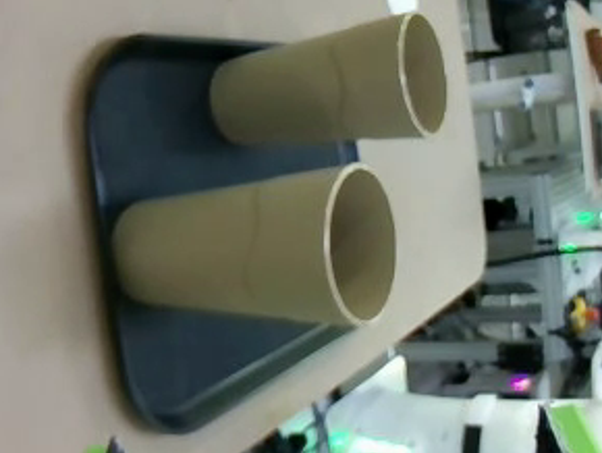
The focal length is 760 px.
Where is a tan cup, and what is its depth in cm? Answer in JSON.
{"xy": [297, 248], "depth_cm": 36.5}
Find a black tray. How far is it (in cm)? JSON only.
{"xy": [192, 364], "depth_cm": 50.5}
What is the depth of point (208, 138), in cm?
54.6
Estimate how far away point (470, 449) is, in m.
0.891
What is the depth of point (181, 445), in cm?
48.9
